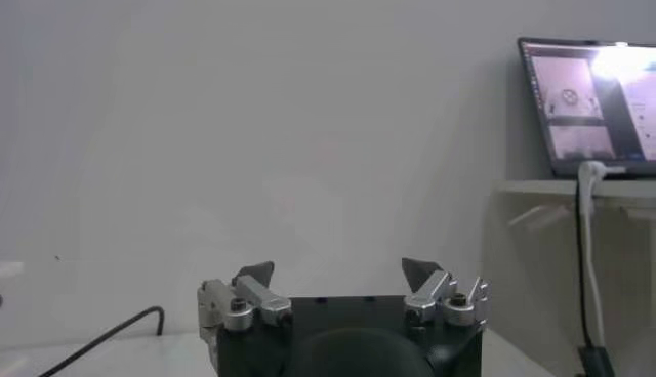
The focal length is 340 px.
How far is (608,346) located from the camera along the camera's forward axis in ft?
2.086

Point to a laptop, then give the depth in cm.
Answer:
(592, 108), 56.2 cm

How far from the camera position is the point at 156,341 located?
1.617 feet

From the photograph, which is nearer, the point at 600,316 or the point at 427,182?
the point at 600,316

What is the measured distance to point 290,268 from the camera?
0.546 meters

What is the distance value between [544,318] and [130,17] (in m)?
0.857

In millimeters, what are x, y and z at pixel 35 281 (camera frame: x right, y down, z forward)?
(-430, 126, 486)

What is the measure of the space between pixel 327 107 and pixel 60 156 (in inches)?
15.68

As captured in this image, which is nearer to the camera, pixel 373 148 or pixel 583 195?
pixel 583 195

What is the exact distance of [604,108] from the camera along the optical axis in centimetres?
56.6

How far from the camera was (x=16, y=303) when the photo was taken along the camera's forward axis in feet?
1.588

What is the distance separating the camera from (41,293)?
489 millimetres

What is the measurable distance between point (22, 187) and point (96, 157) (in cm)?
10.8

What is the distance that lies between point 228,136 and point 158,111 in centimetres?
10.7

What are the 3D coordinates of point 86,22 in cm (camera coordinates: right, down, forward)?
(-35.0, -24.7, 47.9)

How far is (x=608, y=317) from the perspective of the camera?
0.632m

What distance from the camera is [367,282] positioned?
1.864ft

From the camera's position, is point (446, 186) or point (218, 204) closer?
point (218, 204)
